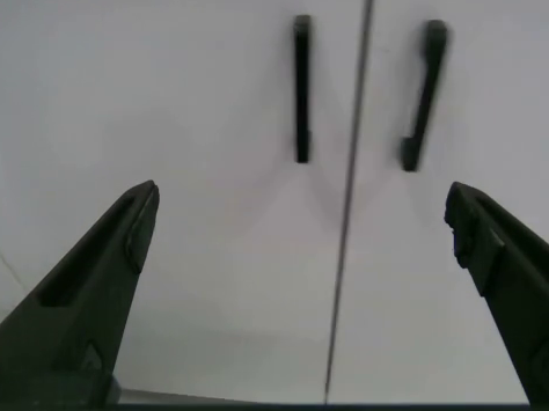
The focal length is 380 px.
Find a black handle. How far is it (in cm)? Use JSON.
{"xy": [436, 29], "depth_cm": 21.8}
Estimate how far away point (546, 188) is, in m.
0.287
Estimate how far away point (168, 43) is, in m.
0.260
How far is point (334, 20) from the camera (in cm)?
23.8
